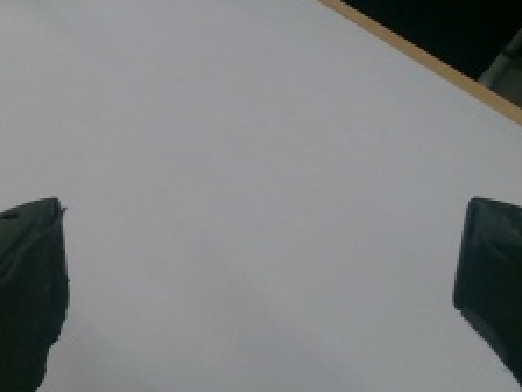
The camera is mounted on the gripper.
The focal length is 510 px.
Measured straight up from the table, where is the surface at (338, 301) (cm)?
0.0cm
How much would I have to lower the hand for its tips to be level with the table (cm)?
7.5cm
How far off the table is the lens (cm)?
15.0cm
